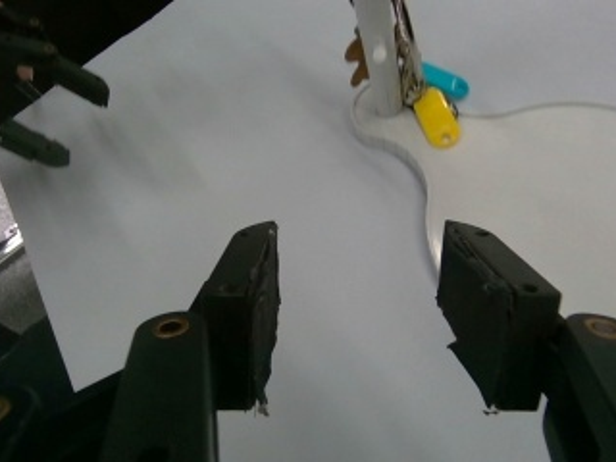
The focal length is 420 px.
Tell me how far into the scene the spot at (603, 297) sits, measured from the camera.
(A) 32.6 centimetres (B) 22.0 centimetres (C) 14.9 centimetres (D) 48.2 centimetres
(B)
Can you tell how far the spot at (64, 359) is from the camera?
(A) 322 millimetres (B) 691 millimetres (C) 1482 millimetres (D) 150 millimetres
(A)
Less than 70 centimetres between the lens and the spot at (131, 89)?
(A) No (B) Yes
(B)
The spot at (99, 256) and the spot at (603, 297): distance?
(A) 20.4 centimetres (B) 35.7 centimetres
(B)
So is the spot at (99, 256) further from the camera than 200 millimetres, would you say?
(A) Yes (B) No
(A)
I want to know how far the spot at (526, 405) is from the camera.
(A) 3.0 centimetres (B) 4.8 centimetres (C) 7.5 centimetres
(C)
